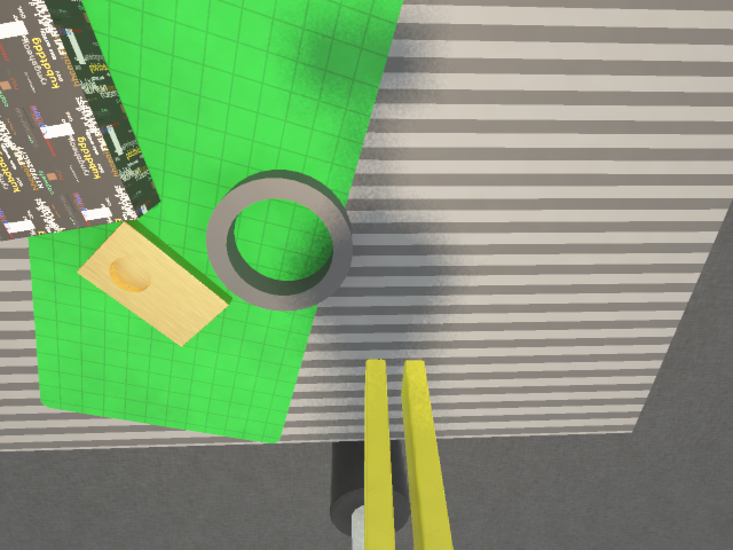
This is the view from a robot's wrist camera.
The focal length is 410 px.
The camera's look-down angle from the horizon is 62°.
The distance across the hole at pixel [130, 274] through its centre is 1.2 in.
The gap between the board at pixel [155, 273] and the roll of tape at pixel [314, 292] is 0.7 in.
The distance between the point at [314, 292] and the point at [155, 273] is 4.8 in.
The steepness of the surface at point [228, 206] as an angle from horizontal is 0°.
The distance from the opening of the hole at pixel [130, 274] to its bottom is 0.3 in.
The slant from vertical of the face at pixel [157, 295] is 90°.
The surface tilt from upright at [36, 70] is 90°.
